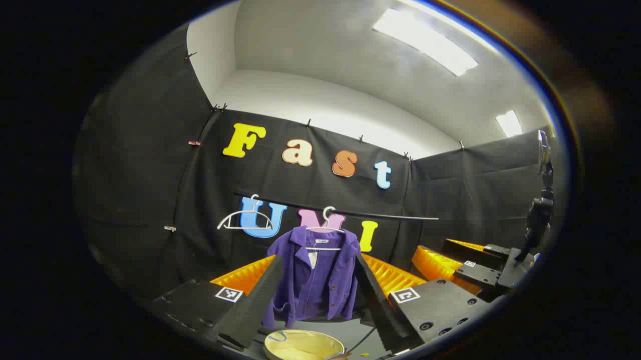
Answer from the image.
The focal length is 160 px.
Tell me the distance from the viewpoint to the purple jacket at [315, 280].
58.6 centimeters.

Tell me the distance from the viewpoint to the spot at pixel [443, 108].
156.5 centimeters.

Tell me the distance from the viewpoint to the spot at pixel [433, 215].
87.3 centimeters.

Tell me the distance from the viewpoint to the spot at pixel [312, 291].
56.8 centimeters.

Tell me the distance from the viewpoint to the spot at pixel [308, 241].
60.1 centimeters.

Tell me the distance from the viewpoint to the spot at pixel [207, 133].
104.7 centimeters.

